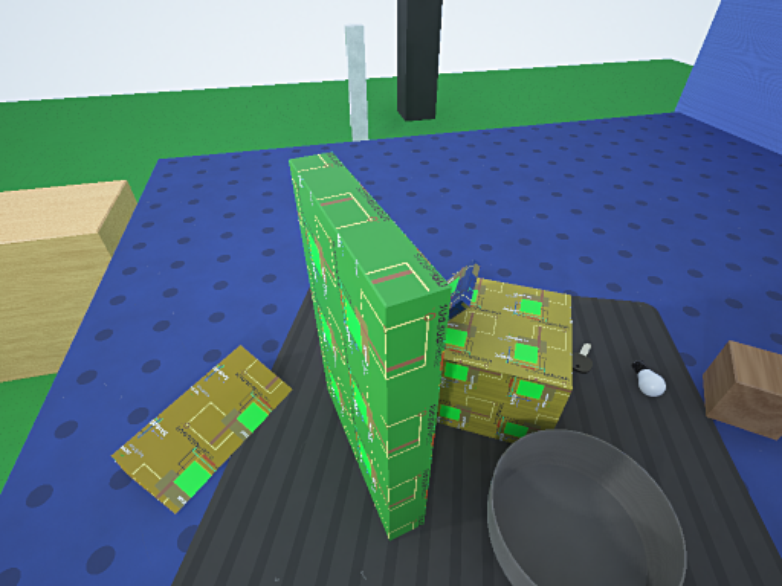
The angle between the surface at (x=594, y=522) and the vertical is 90°.
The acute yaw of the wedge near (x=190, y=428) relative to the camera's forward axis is 31°.
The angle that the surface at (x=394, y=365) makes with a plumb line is 0°.
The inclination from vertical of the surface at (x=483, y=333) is 90°.
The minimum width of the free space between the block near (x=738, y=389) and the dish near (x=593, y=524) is 13 cm.
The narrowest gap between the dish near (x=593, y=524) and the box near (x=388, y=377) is 4 cm.
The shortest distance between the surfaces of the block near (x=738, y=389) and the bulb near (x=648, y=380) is 4 cm.
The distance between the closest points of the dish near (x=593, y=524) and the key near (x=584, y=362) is 11 cm.
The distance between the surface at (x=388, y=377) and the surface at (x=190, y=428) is 25 cm.
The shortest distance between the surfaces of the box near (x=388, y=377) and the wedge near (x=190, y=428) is 3 cm.
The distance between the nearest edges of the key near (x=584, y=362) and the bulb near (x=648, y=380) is 3 cm.
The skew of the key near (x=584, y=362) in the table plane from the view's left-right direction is 54°.
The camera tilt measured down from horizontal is 41°.
